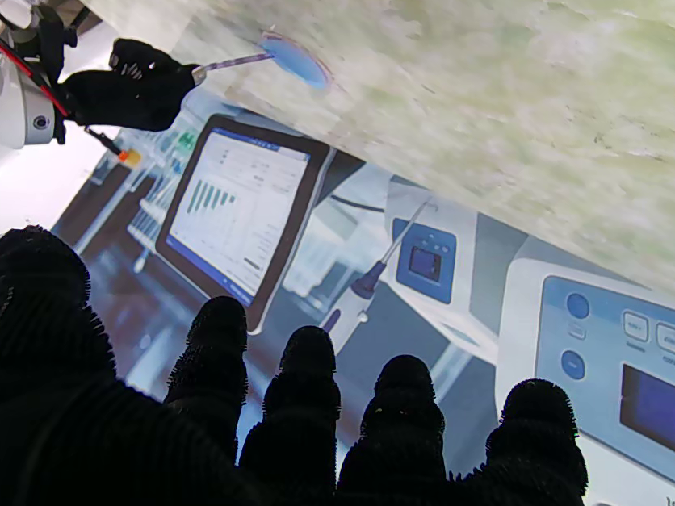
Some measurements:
<question>Estimate the real-world distance between the point at x=211, y=134 and the point at x=533, y=183. In centimetres, please. Just the number.</question>
<answer>78.7</answer>
<question>Of the point at x=533, y=183 and the point at x=211, y=134, is the latter farther from the camera? Reply YES or NO.</question>
<answer>YES.</answer>
<question>Going by depth from the camera, is the point at x=274, y=97 the nearer one relative to the point at x=362, y=100? Reply YES or NO.</question>
<answer>NO.</answer>
<question>The point at x=586, y=361: more than 40 centimeters from the lens or not? Reply YES or NO.</question>
<answer>YES.</answer>
<question>Along the viewing direction, how far away is the point at x=668, y=425? In centimetres, please. Just the number.</question>
<answer>51.6</answer>
<question>In this photo, does the point at x=230, y=219 lie less than 59 centimeters from the point the shot was taken from? Reply YES or NO.</question>
<answer>NO.</answer>
